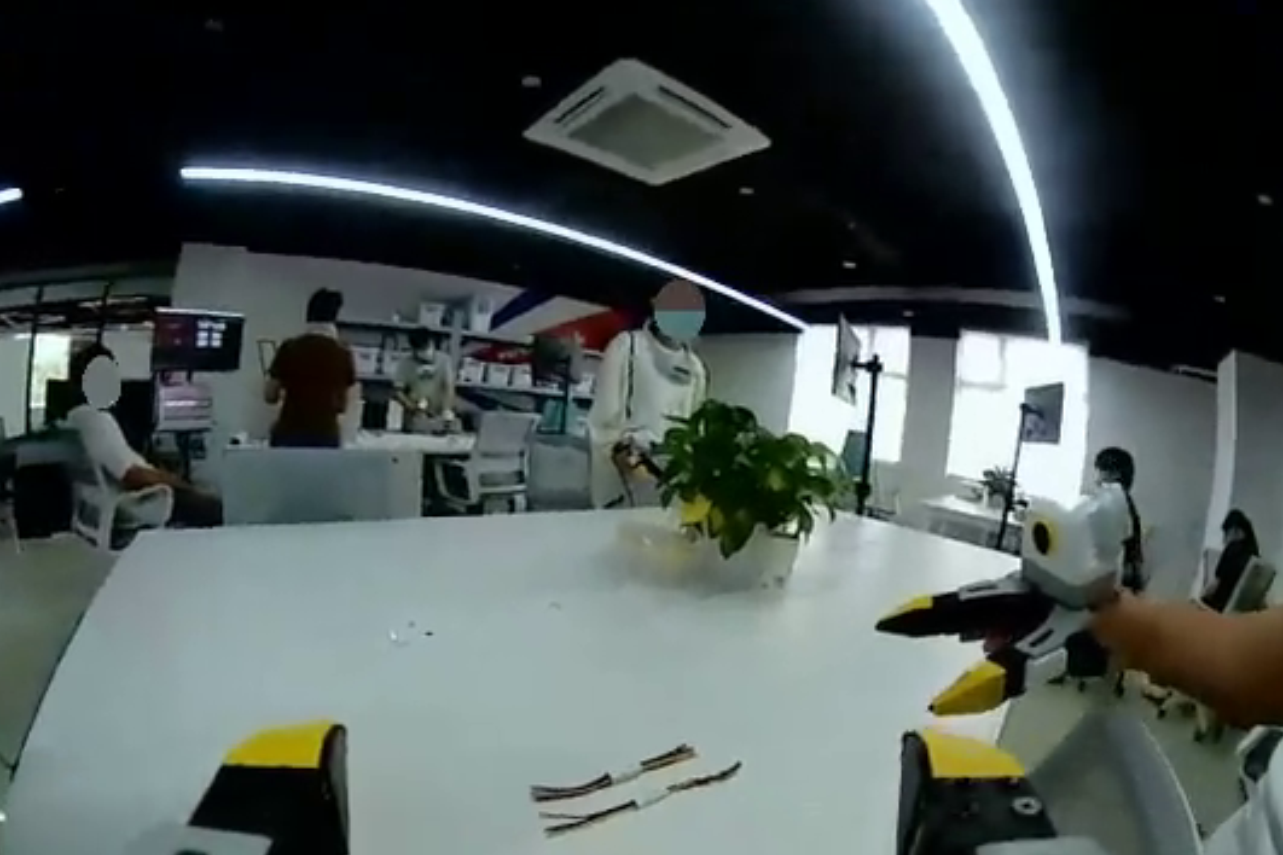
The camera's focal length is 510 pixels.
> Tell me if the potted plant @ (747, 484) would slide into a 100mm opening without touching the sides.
no
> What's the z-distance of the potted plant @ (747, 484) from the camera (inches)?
34.0in
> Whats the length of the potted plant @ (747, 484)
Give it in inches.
12.6in
